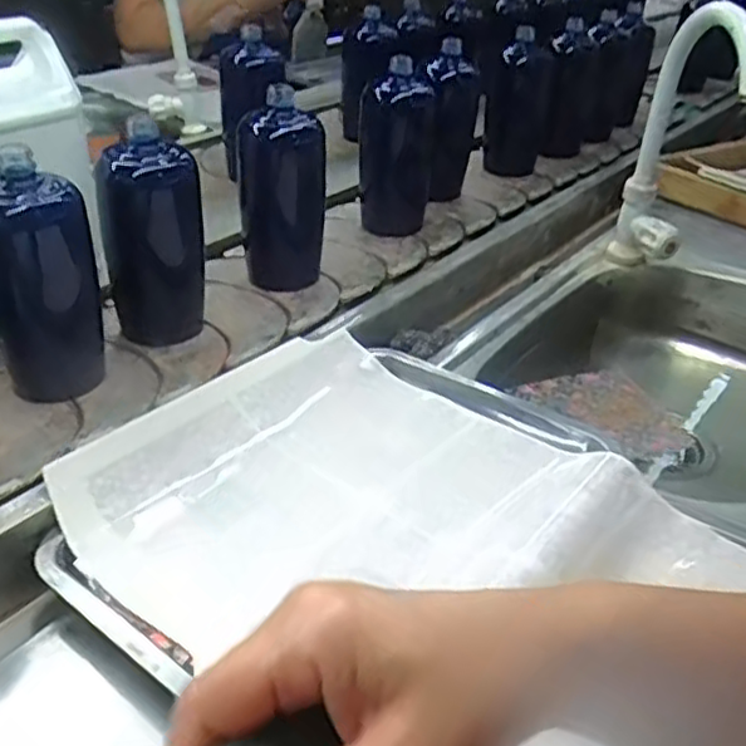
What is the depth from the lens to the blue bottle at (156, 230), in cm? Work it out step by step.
Edges: (140, 113), (166, 345)
Real size across the view: about 20.3 cm
Size in pixels = sqrt((166 - 140)^2 + (345 - 113)^2) = 233 px
Focal length: about 790 px
Depth = focal length * real size / size in pixels = 790 * 20.3 / 233 = 68.8 cm
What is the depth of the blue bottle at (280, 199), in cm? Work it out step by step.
Edges: (280, 82), (280, 292)
Real size across the view: about 20.9 cm
Size in pixels = 292 - 82 = 210 px
Depth = focal length * real size / size in pixels = 790 * 20.9 / 210 = 78.6 cm
